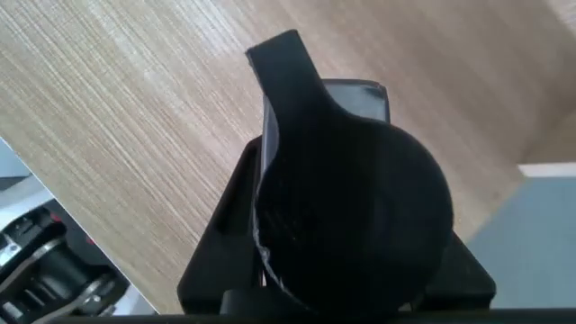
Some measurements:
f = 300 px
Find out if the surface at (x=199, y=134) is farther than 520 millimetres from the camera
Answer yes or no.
no

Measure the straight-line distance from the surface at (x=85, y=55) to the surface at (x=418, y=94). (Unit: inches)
11.9 inches

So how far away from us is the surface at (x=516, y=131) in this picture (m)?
0.289 metres

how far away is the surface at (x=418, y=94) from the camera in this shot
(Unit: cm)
28.1 centimetres

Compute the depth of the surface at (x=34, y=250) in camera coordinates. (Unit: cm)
70.4 centimetres

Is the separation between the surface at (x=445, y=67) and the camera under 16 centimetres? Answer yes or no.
no

